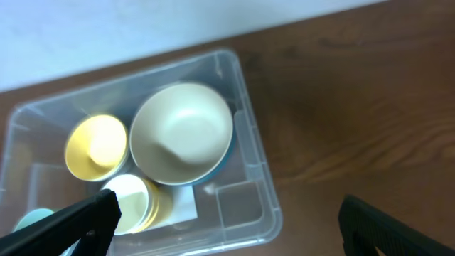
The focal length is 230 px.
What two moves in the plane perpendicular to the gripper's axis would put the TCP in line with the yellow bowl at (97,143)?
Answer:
242mm to the left; 134mm down
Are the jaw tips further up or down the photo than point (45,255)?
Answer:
Up
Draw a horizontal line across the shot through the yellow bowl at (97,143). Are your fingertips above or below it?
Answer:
Below
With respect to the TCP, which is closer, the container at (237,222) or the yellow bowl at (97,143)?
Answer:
The container
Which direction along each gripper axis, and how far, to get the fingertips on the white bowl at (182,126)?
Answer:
78mm to the left; 97mm down; 297mm forward
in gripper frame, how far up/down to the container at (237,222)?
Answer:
241mm down
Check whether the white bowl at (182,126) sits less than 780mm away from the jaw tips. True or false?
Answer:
True
